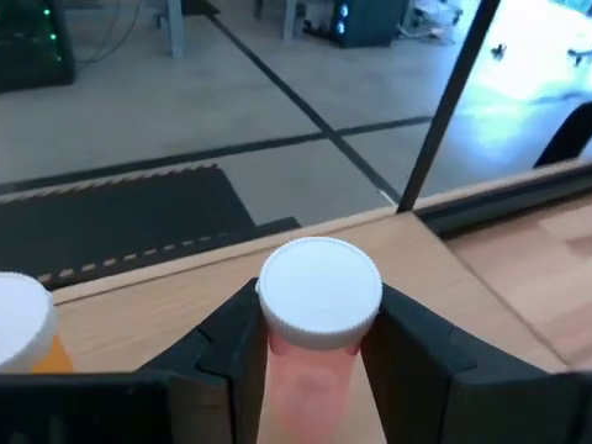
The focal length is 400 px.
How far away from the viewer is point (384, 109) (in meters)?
2.438

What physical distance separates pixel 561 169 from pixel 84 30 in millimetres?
3319

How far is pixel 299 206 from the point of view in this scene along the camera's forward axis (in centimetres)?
167.7

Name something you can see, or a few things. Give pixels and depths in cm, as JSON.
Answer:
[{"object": "pinkish bottle", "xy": [316, 296], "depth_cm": 8.4}]

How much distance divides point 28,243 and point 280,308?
5.101 feet

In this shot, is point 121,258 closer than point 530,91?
Yes

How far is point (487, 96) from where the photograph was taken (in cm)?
269.0

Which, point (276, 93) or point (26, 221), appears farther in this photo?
point (276, 93)

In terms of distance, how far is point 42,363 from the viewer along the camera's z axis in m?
0.082

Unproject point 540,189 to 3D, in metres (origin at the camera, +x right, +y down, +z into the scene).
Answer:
(0.192, -0.026, 0.323)

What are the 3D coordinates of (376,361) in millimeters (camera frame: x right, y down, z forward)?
(18, 31, 88)

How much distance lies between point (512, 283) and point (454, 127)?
2252mm

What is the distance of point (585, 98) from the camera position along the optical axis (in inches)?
113.92

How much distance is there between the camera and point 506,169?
203.4 centimetres

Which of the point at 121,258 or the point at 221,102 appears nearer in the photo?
the point at 121,258

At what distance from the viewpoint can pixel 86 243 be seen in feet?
4.482

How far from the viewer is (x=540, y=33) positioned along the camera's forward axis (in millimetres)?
3901

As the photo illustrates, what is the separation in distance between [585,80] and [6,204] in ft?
12.450
